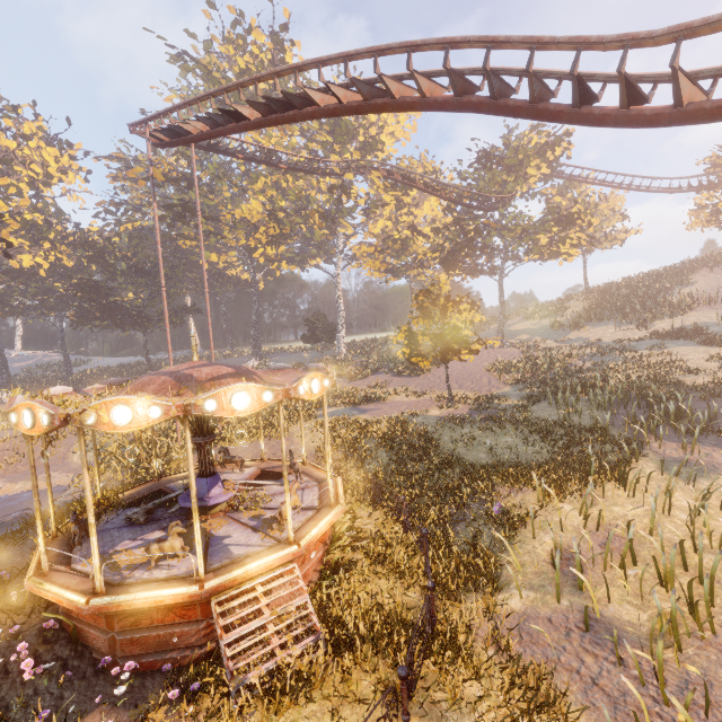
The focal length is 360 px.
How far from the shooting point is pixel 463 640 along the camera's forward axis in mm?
7207

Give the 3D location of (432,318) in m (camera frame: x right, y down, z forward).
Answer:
(4.15, -2.45, 20.91)

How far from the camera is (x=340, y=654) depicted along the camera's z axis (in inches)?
255

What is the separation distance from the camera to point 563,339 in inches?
1282

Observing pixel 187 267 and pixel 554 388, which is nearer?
pixel 554 388

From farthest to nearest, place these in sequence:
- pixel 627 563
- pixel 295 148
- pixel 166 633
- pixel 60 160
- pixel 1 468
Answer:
pixel 60 160
pixel 295 148
pixel 1 468
pixel 627 563
pixel 166 633

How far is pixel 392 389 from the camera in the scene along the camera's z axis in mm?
29469

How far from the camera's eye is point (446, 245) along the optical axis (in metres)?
51.1

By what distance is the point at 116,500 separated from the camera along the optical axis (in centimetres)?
1114

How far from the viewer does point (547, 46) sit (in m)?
6.64

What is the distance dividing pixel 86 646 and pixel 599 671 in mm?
9961

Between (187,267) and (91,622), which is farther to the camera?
(187,267)

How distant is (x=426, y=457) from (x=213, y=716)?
37.0ft

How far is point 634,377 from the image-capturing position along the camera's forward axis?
20.2m

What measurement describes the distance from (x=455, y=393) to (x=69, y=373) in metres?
55.7

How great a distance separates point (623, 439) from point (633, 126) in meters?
11.2

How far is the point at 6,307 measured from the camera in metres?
44.6

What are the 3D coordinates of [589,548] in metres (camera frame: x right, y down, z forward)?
(5.49, 4.51, 8.67)

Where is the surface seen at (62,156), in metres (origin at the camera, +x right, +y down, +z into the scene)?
(-40.66, -27.90, 49.19)

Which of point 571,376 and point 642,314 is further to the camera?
point 642,314

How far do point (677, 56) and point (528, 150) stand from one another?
3127 centimetres

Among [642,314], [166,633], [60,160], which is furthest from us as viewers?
[60,160]

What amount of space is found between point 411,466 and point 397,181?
29286 mm
